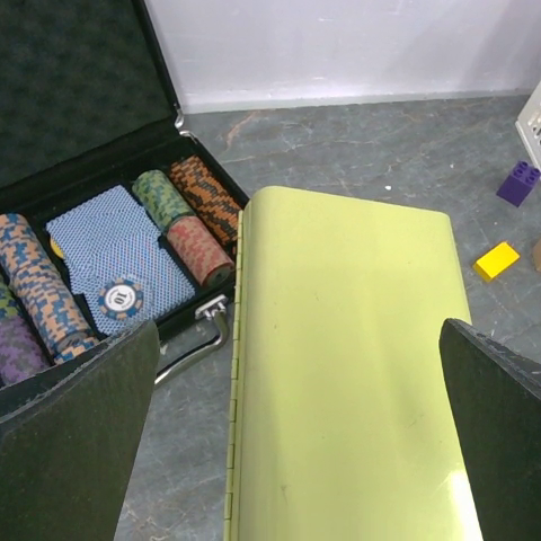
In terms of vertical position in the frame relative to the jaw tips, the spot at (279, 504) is further down.
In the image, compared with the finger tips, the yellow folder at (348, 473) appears lower.
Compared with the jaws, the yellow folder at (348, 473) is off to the right.
